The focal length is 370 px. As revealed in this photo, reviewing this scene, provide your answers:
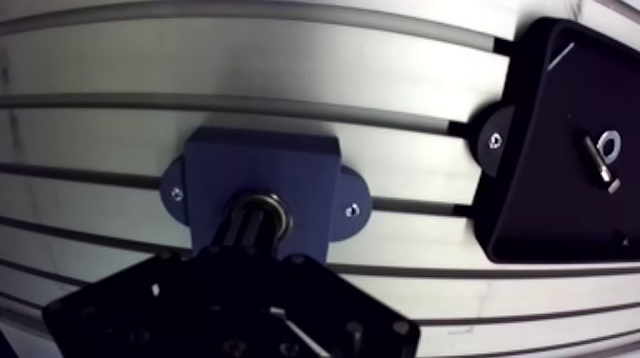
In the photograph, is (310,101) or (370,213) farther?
(370,213)

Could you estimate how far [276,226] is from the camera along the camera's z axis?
0.180m

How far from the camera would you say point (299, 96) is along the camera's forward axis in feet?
0.585

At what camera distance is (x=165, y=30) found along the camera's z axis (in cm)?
16.1

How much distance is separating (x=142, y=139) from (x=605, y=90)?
28.0cm

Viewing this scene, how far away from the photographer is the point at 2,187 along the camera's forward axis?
8.02 inches

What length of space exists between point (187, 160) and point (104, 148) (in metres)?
0.067

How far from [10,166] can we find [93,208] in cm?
8.7

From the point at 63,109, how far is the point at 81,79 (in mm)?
26

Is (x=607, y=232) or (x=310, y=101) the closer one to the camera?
(x=310, y=101)

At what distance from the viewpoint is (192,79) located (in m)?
0.174

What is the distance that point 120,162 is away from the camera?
0.640 feet

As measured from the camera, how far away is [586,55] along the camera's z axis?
0.159m

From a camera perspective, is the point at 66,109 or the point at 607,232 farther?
the point at 607,232

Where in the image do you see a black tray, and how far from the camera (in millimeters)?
[543, 205], 205 millimeters

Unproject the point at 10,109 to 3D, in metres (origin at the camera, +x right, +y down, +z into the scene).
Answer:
(-0.205, -0.053, 0.176)

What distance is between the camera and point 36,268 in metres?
0.246

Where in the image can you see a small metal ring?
[609,144]

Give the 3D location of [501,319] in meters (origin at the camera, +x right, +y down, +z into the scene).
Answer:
(0.154, 0.109, 0.262)
